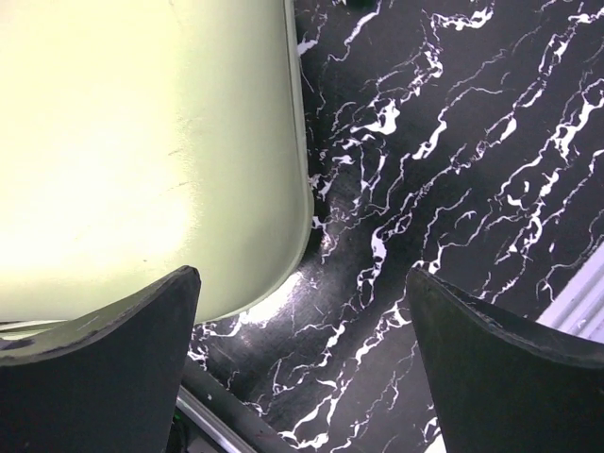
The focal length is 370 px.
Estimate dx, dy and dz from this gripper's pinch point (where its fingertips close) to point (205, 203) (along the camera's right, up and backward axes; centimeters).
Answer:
(-5.3, 3.4, -5.3)

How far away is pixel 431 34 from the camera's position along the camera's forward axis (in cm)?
40.4

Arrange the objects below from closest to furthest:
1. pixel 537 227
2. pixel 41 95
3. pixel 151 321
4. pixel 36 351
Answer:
pixel 36 351, pixel 151 321, pixel 41 95, pixel 537 227

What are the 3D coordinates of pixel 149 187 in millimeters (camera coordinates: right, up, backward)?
(-82, 23, -194)

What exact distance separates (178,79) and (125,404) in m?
0.158

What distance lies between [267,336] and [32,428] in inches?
14.21

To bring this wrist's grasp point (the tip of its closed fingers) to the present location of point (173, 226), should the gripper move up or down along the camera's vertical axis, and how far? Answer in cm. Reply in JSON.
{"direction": "up", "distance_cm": 2.1}

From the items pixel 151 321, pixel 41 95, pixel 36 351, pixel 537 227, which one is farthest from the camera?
pixel 537 227

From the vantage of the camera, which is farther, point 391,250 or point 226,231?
point 391,250

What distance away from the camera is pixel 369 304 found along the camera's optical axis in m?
0.404

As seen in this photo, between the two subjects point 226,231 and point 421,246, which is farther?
point 421,246

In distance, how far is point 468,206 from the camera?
0.396m

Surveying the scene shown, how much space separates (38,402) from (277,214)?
6.62 inches

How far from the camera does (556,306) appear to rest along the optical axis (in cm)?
38.6

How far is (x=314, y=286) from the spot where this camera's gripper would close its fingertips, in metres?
0.264

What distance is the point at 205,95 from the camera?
0.635ft

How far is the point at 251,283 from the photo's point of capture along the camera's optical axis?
0.228 meters

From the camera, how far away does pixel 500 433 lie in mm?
80

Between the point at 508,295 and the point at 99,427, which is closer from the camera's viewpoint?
the point at 99,427

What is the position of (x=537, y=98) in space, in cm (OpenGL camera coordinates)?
(24.9, 14.2, -39.2)

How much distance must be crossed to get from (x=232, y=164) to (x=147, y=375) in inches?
5.00

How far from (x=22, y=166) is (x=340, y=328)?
1.042 ft

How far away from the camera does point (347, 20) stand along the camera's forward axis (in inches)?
16.24

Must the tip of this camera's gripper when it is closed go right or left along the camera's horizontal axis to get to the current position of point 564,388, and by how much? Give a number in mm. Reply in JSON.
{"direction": "right", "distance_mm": 44}

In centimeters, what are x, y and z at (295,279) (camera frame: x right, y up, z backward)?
(-1.1, -5.5, -41.1)

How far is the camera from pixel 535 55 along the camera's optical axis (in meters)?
0.394
